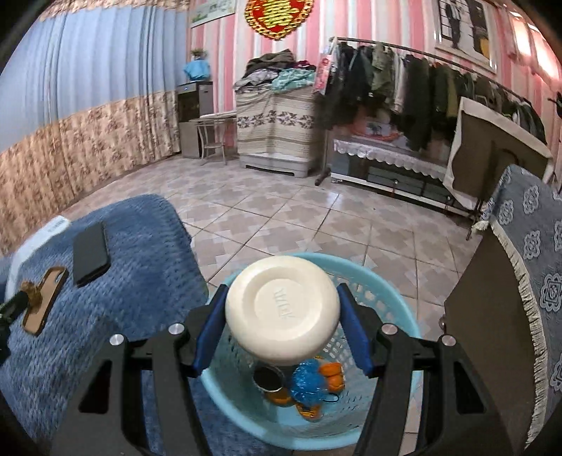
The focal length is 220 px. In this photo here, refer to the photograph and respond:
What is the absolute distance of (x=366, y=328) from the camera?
0.243ft

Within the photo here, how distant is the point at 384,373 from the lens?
0.05 m

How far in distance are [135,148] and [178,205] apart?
146.3 cm

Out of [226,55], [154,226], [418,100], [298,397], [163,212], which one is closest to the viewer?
[298,397]

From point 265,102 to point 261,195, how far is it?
861 millimetres

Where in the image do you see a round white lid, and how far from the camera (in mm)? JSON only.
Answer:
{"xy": [282, 309], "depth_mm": 97}

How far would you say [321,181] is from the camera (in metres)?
1.89

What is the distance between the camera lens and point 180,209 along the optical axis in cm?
141.9

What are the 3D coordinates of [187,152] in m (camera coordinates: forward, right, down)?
(2.563, -1.267, -1.045)

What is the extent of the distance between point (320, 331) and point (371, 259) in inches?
41.72

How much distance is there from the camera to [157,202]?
1.401 ft

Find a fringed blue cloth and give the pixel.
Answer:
(549, 292)

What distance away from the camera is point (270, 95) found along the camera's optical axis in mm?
1605

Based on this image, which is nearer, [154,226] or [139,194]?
[154,226]

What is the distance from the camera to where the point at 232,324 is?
9.3cm

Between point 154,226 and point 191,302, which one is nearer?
point 191,302

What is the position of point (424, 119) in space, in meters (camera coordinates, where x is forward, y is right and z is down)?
(1.158, 1.029, -0.800)

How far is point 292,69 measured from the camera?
59.91 inches

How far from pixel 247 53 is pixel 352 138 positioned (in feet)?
5.23
